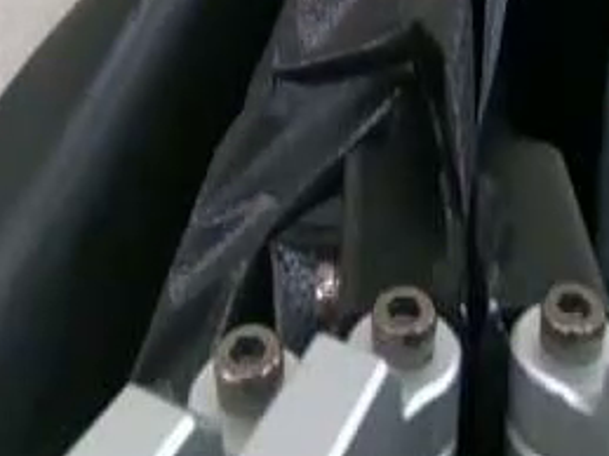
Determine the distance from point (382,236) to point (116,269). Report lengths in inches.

3.5

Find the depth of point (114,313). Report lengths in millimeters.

180

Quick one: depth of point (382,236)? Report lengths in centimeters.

10.7

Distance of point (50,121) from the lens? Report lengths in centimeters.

17.1

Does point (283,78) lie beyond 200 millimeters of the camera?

Nope

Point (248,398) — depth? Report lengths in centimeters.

9.3

